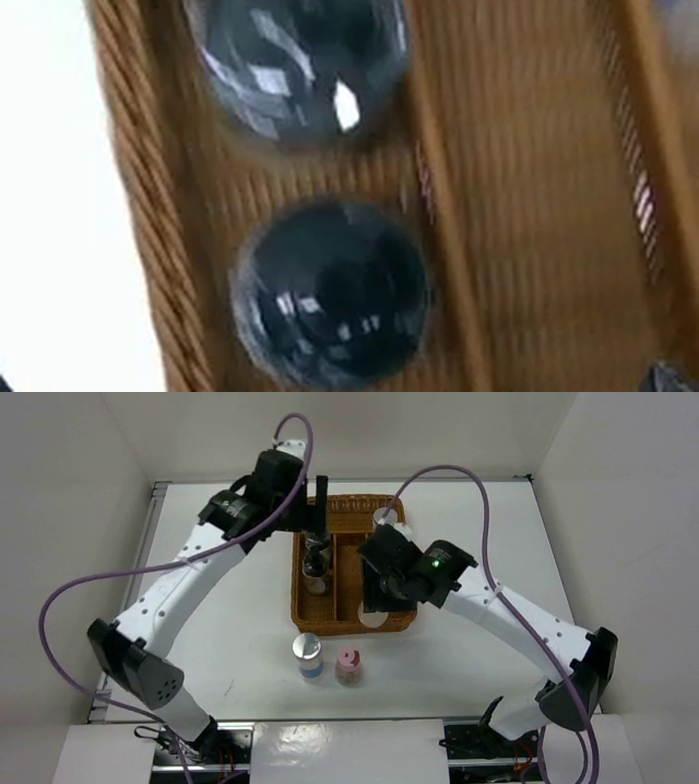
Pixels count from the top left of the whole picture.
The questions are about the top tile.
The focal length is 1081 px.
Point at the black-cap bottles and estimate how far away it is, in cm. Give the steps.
Pixel: (333, 294)
Edge pixels: (233, 316), (429, 277)
Apparent size = √((429 − 233)² + (316 − 277)²) = 200 px
Real size ≈ 5.8 cm
Distance from the camera = focal length × real size / apparent size = 1081 × 5.8 / 200 = 31.3 cm
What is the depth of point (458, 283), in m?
0.371
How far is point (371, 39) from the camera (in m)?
0.315
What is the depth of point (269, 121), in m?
0.314
